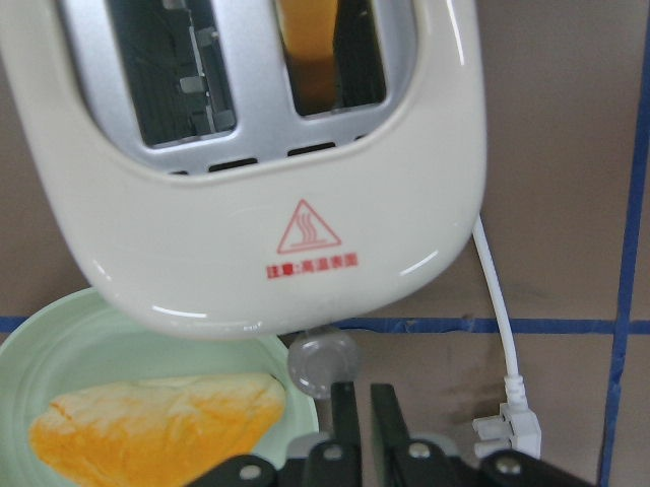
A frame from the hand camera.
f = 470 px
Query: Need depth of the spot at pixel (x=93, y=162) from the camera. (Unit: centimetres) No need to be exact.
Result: 12
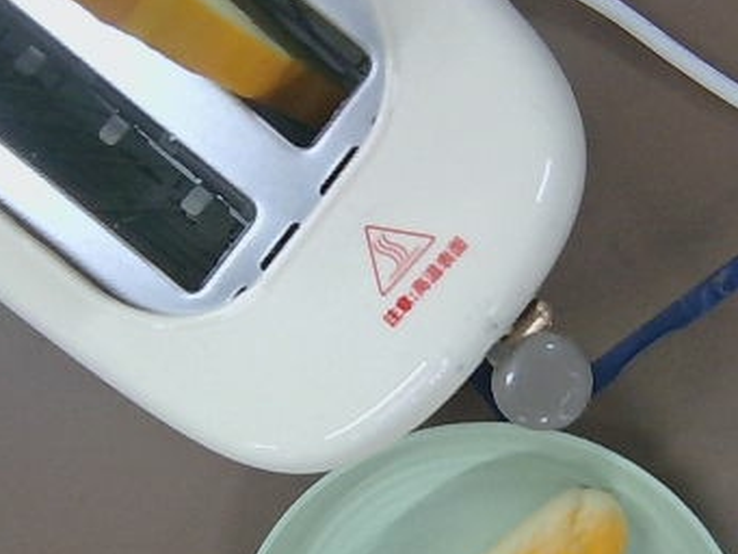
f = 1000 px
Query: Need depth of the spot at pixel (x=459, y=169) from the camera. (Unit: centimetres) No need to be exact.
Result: 22
